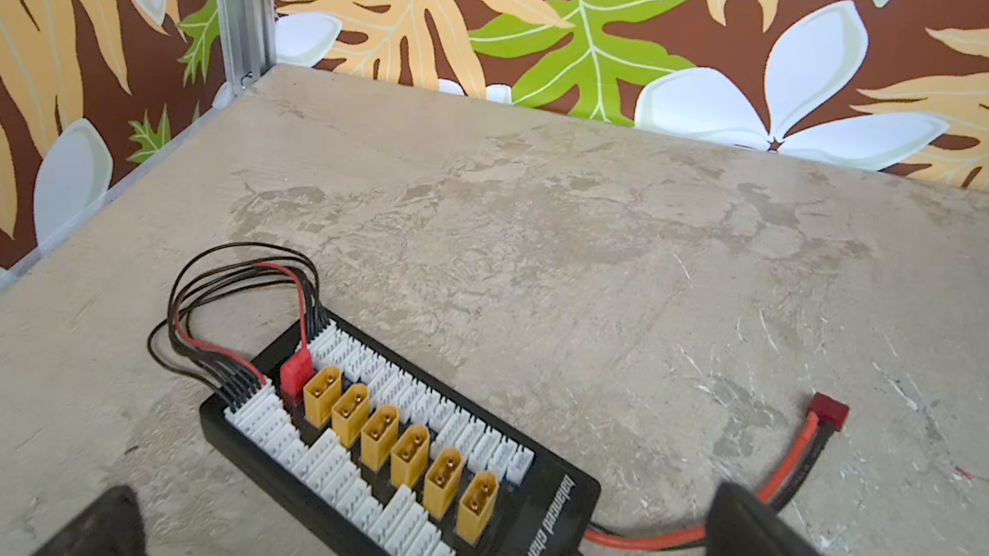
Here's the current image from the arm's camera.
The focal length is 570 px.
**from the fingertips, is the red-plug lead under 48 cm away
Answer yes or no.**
yes

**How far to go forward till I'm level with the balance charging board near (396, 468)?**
7.6 cm

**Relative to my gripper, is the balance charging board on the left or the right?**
left

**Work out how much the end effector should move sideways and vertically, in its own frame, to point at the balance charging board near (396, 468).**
left 1.2 cm, down 8.3 cm

